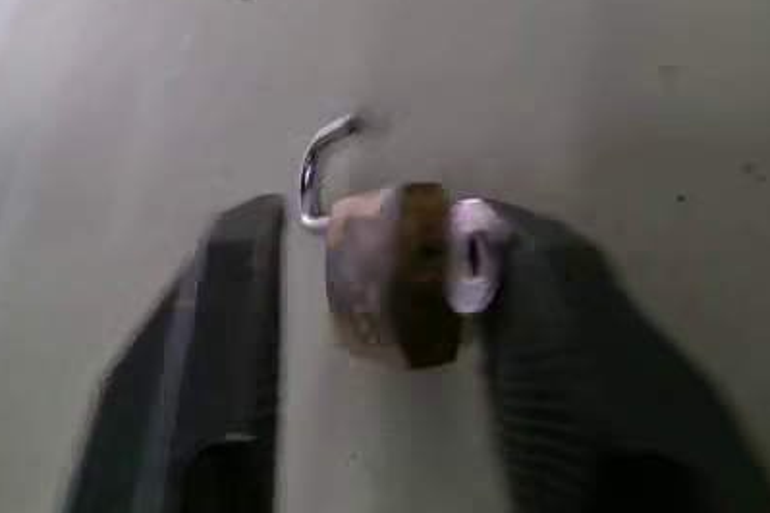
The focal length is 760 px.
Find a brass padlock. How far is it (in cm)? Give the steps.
Position in the image: (410, 255)
Endpoints: (336, 320), (427, 184)
Apparent size = sqrt((427 - 336)^2 + (320 - 184)^2) = 164 px
Actual size: about 2.2 cm
Depth = focal length * actual size / apparent size = 760 * 2.2 / 164 = 10.2 cm
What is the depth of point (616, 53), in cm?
10.2
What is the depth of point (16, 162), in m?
0.256
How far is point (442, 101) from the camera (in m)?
0.122
